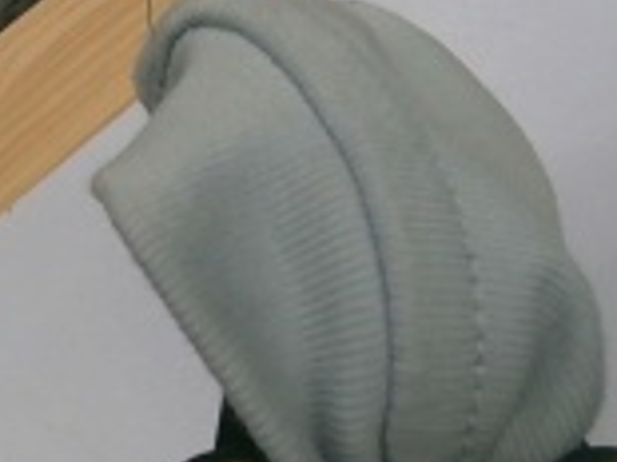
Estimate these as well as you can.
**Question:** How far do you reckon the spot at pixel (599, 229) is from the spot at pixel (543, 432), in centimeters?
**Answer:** 32.7 centimeters

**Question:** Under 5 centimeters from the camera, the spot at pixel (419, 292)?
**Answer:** no

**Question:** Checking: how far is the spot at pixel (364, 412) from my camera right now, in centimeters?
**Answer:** 7.8 centimeters

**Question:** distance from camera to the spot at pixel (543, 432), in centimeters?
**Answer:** 8.0 centimeters

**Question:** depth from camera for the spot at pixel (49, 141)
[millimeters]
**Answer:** 445 millimeters

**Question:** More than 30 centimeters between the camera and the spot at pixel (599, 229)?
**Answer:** yes

